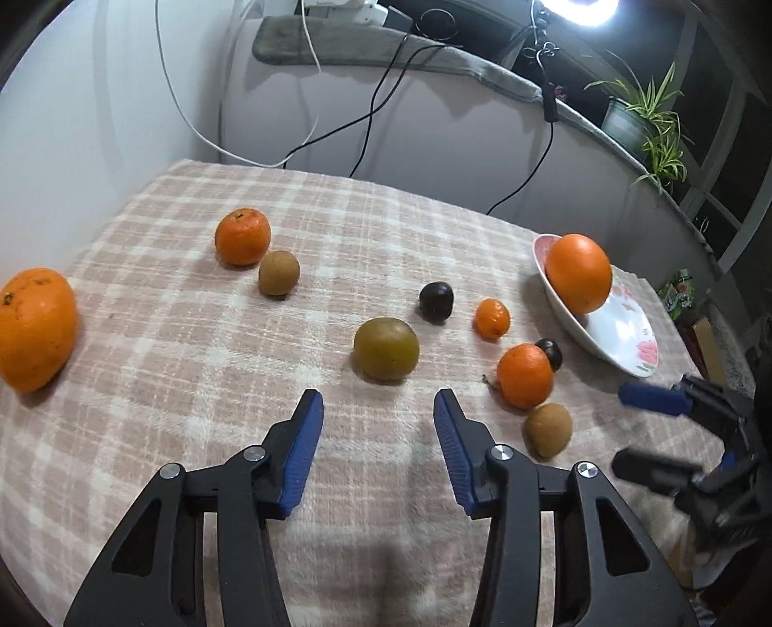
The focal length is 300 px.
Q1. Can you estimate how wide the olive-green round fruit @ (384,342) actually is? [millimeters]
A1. Probably around 33 millimeters.

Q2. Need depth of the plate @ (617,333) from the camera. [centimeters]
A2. I'd say 23.9 centimeters.

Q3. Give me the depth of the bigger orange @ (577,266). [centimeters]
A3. I'd say 20.2 centimeters.

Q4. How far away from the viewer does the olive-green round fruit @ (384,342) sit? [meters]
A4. I'd say 0.142 meters.

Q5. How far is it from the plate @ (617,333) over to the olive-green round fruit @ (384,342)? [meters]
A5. They're about 0.267 meters apart.

